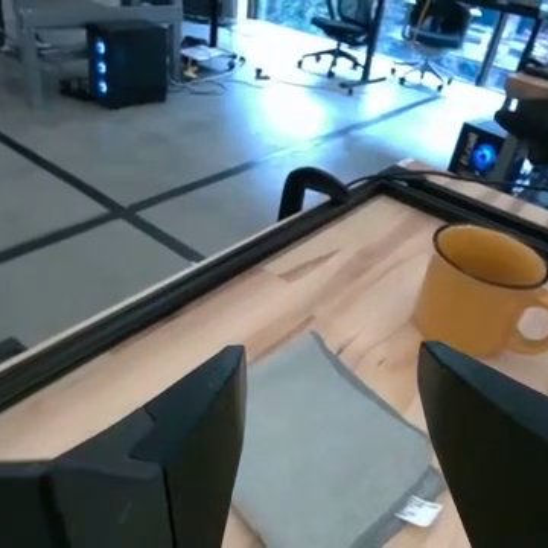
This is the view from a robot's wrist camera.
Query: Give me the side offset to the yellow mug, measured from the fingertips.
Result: 17 centimeters to the right
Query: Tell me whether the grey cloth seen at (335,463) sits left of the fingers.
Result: no
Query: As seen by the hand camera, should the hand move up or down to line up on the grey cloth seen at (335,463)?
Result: down
